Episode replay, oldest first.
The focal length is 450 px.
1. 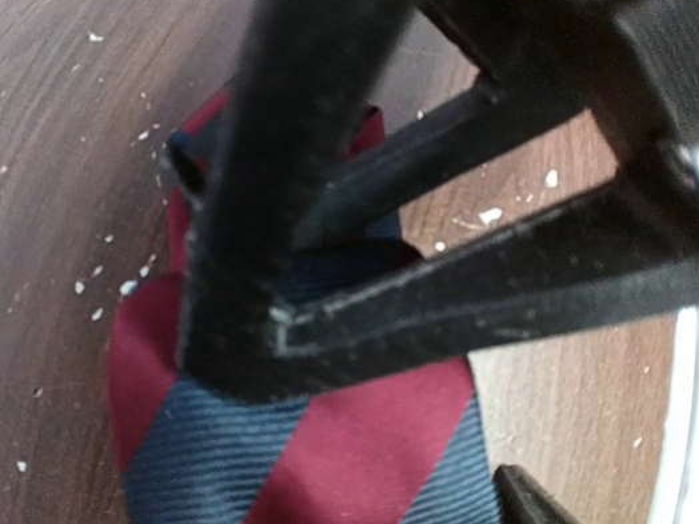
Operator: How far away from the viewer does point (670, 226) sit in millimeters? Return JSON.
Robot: {"estimate_mm": 37}
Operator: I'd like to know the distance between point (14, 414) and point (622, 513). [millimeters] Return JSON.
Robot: {"estimate_mm": 192}
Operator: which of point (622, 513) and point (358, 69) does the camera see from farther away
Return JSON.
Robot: {"estimate": "point (622, 513)"}
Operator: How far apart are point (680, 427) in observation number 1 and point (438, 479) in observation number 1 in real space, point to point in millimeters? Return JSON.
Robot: {"estimate_mm": 130}
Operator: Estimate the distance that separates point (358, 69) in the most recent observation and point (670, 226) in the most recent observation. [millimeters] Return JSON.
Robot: {"estimate_mm": 35}
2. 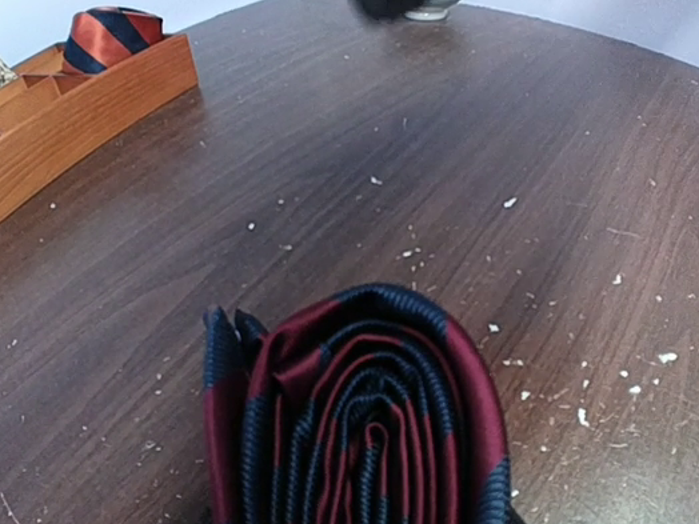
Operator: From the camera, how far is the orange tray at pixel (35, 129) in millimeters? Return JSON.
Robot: {"estimate_mm": 244}
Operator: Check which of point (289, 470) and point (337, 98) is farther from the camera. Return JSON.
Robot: {"estimate": "point (337, 98)"}
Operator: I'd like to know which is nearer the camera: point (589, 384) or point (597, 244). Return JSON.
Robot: {"estimate": "point (589, 384)"}
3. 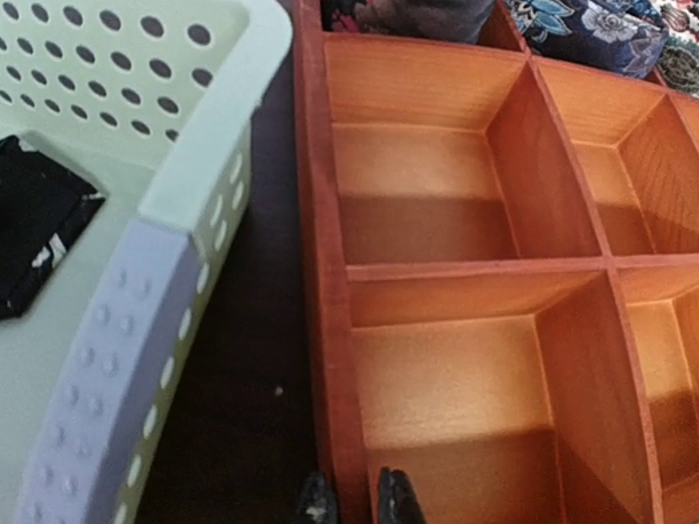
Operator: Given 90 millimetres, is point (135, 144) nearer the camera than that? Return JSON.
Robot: {"estimate": false}
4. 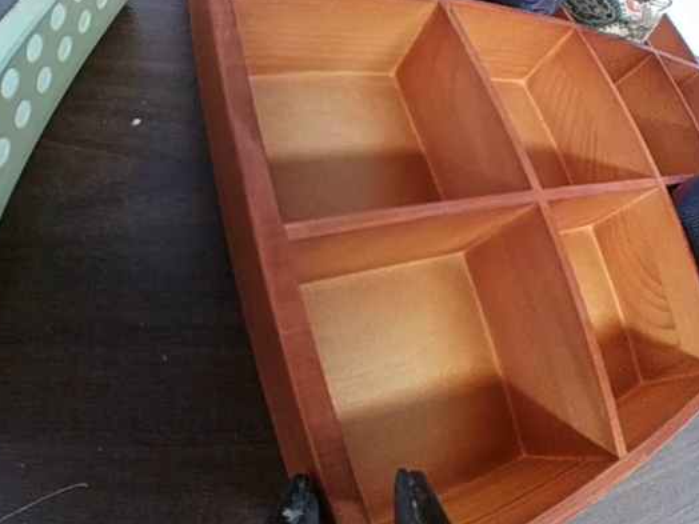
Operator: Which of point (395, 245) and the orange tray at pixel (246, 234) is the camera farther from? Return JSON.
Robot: {"estimate": "point (395, 245)"}
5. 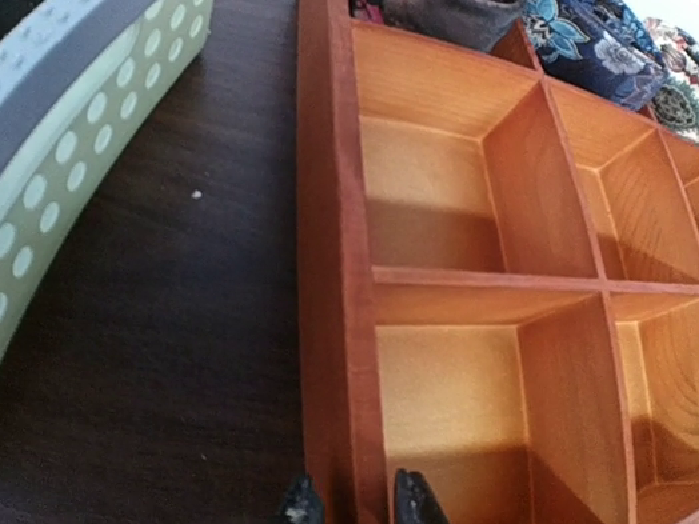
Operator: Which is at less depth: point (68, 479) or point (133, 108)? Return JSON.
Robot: {"estimate": "point (68, 479)"}
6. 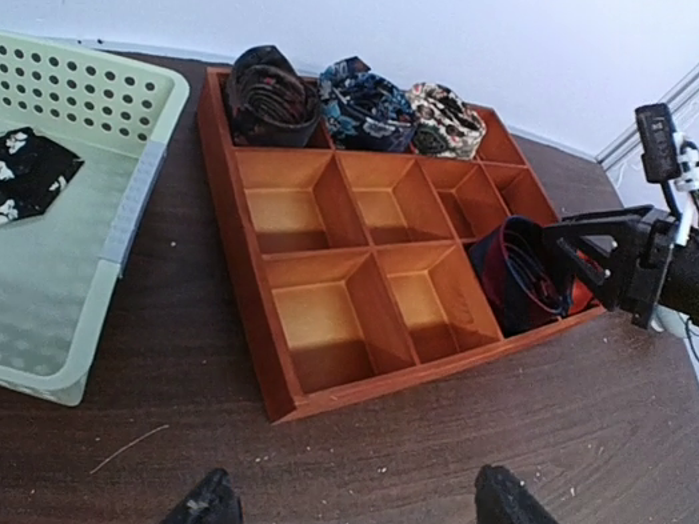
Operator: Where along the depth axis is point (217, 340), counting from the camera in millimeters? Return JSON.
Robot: {"estimate_mm": 277}
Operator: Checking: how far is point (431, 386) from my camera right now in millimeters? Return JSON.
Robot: {"estimate_mm": 330}
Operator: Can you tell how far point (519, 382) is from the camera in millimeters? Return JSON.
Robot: {"estimate_mm": 370}
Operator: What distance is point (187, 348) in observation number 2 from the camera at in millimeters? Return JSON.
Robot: {"estimate_mm": 162}
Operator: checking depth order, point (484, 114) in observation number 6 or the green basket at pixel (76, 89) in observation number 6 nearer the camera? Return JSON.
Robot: {"estimate": "green basket at pixel (76, 89) in observation number 6"}
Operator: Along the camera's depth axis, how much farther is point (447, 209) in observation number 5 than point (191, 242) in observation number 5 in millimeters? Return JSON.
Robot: {"estimate_mm": 31}
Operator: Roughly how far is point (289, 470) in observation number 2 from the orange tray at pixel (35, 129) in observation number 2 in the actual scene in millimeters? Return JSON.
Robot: {"estimate_mm": 289}
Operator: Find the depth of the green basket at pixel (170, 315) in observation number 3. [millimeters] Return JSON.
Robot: {"estimate_mm": 67}
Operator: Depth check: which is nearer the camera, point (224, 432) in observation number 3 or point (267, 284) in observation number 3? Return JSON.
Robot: {"estimate": "point (224, 432) in observation number 3"}
